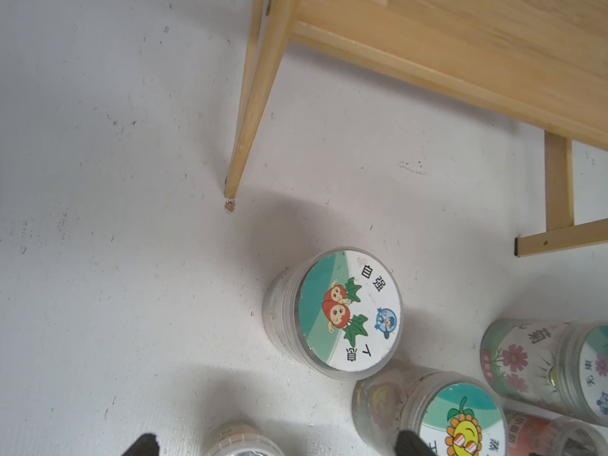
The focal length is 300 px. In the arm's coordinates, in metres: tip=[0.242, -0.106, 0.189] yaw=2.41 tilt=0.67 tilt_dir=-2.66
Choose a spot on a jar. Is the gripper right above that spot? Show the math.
Jar: pixel (567, 368)
Where the gripper would land: (210, 362)
Error right in the picture ~ 0.285 m
Error up in the picture ~ -0.003 m
Picture right, in the arm's axes = (cos(yaw), sin(yaw)) = (cos(2.41), sin(2.41)) = (-0.744, 0.668)
Picture up, in the arm's axes = (-sin(yaw), cos(yaw)) = (-0.668, -0.744)
Move = error right * picture right + error up * picture up = 0.285 * (-0.744, 0.668) + (-0.003) * (-0.668, -0.744) = (-0.210, 0.193) m
Target = tip + move = (0.242, -0.106) + (-0.210, 0.193) = (0.032, 0.087) m
Length of the move = sqrt((-0.210)**2 + 0.193**2) = 0.285 m
Lined up (within 0.02 m)? 0.285 >= 0.02, so no
